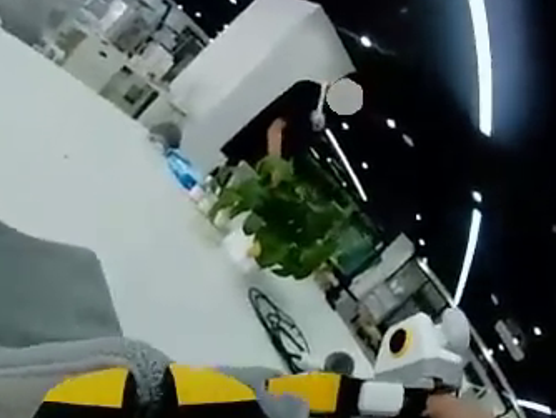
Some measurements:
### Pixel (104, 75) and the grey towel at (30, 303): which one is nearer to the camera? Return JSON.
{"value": "grey towel at (30, 303)"}

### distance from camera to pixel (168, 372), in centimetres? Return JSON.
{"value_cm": 10.2}

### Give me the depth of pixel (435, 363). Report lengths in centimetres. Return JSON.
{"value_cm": 25.3}

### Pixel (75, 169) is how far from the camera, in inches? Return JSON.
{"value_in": 20.4}

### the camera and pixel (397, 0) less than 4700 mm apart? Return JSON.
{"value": true}

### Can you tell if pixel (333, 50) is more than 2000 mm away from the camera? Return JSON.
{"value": true}

